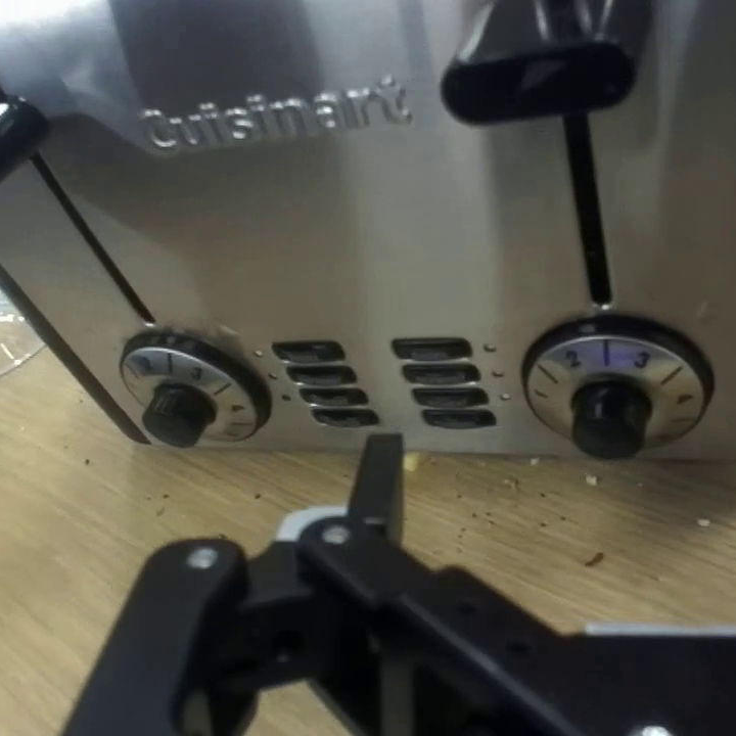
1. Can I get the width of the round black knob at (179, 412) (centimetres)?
1.9 centimetres
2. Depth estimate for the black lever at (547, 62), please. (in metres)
0.121 metres
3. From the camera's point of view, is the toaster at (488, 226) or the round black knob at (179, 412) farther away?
the round black knob
